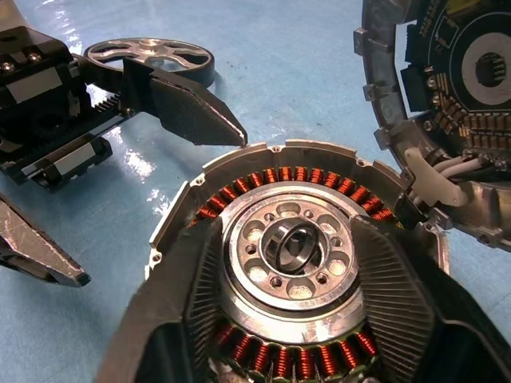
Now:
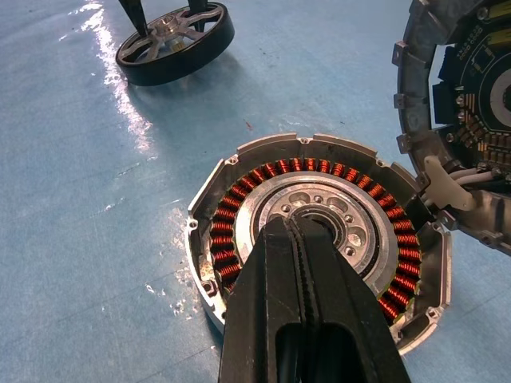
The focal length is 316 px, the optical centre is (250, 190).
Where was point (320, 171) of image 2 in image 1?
[296, 179]
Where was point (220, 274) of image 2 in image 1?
hidden
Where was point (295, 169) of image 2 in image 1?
[269, 181]
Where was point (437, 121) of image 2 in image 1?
[412, 109]
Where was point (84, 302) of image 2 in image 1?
[56, 363]
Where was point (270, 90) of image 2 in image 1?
[241, 102]
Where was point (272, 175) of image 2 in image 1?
[244, 191]
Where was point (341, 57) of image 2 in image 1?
[311, 57]
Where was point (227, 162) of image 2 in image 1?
[192, 184]
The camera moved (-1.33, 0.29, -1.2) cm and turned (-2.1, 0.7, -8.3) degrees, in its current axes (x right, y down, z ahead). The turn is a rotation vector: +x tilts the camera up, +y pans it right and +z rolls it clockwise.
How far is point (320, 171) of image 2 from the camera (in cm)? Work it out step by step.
In image 1: (296, 179)
Lens distortion: small
With the camera's turn undone = (296, 179) rotated by (2.1, -0.7, 8.3) degrees = (294, 174)
Shift in x = 294 - 320 = -26 px
Pixels from centre = 294 - 250 = 44 px
Depth = (focal length * move right - pixels from centre * move ahead) / shift = (316 * (-1.33) - 44 * (-1.2)) / (-26) = (-420.28 - (-52.8)) / (-26) = -367.48 / (-26) = 14.1 cm
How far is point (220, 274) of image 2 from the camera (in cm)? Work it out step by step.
In image 1: hidden, so can't triangulate
Depth by eye ≈ 10.9 cm
